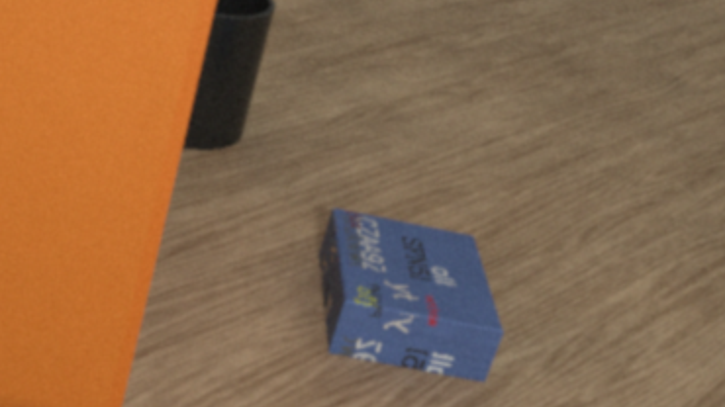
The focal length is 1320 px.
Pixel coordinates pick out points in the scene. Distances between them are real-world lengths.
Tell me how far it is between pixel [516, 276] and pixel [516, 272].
approx. 4 mm
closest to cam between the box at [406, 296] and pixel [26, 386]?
pixel [26, 386]
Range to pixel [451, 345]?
approx. 588 mm
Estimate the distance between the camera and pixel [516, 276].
approx. 695 mm
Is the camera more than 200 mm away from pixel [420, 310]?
yes
